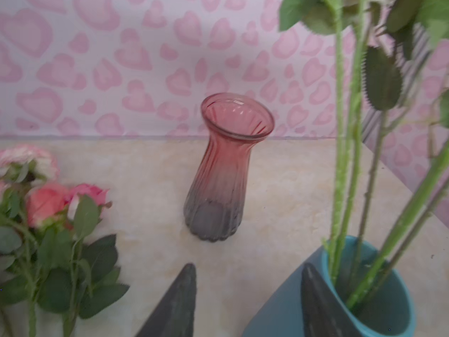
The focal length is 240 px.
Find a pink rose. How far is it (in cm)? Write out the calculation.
Pixel: (46, 199)
Endpoints: (47, 182), (49, 224)
Size in pixels = sqrt((49 - 47)^2 + (224 - 182)^2) = 42 px
Real size ≈ 5.6 cm
Depth = focal length * real size / size in pixels = 240 * 5.6 / 42 = 32.0 cm
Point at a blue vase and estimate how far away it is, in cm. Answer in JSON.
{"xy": [384, 321], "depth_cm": 18.0}
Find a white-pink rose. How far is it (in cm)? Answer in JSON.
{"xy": [22, 153], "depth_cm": 35.4}
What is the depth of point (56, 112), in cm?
49.1
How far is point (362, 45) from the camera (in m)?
0.16
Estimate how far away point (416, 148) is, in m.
0.71
